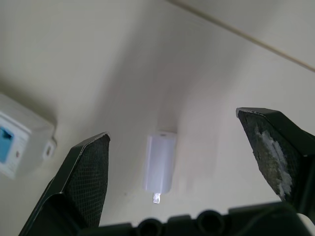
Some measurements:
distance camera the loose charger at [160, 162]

Around 16 cm

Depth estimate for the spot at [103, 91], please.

Around 18 cm

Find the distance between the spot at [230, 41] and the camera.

Around 17 cm

